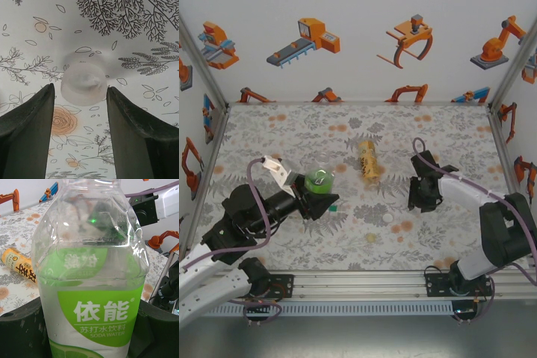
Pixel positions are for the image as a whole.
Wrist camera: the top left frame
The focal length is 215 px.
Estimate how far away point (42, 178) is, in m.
0.108
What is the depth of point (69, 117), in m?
0.188
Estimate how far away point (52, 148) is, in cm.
22.0
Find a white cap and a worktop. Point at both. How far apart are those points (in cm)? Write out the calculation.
White cap: at (82, 80), depth ≈ 15.7 cm
Worktop: at (168, 69), depth ≈ 14.8 cm
Difference across the image ≈ 6.0 cm
Depth difference = 15.7 - 14.8 = 0.9 cm
Total distance = sqrt(difference across the image^2 + depth difference^2) = sqrt(6.0^2 + 0.9^2) = 6.1 cm
